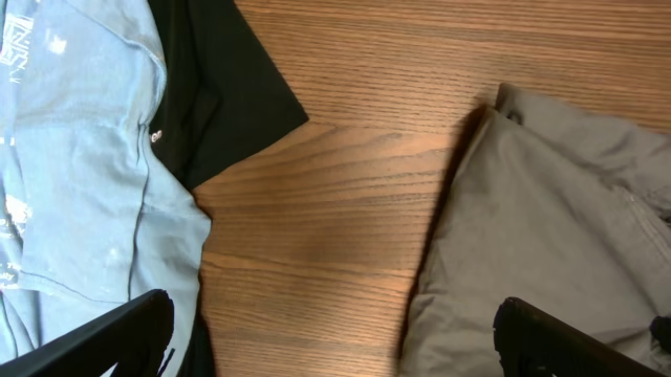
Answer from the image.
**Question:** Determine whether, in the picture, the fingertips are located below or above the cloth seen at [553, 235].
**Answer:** below

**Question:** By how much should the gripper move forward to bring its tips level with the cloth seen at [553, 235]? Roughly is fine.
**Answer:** 18 centimeters

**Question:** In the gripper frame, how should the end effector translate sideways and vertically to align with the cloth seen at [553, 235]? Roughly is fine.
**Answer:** 19 centimeters to the right and 9 centimeters down

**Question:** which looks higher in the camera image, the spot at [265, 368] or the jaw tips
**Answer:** the jaw tips

